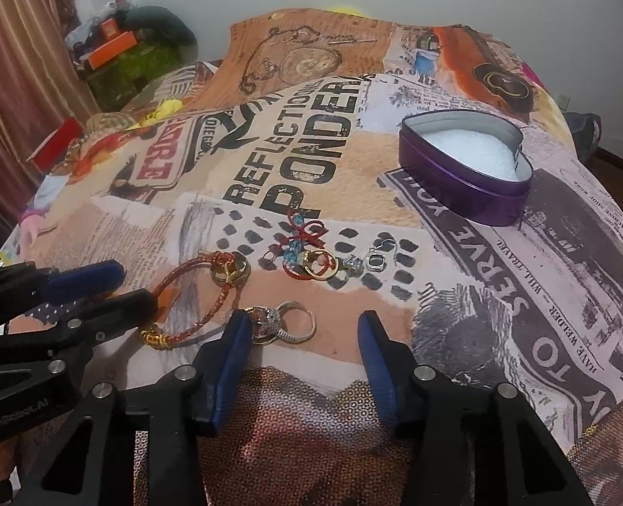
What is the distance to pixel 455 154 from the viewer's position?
169 mm

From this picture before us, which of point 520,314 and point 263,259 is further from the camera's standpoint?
point 263,259

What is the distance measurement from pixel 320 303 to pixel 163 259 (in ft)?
0.329

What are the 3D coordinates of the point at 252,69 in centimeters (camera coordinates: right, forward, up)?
(-12.0, 50.6, 38.4)

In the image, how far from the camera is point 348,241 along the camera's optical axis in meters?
0.163

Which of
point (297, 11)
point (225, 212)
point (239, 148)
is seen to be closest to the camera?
point (225, 212)

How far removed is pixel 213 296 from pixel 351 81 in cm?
25.9

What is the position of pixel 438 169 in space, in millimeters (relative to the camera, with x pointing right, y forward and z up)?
(79, 162, 51)

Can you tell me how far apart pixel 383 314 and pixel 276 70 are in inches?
21.60

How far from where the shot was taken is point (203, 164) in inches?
9.24

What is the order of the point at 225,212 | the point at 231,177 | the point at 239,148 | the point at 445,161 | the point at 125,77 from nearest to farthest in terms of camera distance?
the point at 445,161 < the point at 225,212 < the point at 231,177 < the point at 239,148 < the point at 125,77

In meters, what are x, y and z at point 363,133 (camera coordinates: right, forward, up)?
(0.046, 0.231, 0.103)

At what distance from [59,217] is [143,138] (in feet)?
0.479

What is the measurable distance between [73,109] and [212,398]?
1917 millimetres

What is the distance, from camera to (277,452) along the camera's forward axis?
8.1cm

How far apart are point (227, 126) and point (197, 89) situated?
2.481 ft

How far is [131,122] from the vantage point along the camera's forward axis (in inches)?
30.34

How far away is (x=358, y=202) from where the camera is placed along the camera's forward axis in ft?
0.600

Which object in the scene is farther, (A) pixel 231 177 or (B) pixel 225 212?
(A) pixel 231 177

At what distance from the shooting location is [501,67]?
0.439 meters

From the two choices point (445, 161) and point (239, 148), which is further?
point (239, 148)

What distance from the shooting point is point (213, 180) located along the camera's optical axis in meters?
0.202

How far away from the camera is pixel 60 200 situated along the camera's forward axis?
0.267m
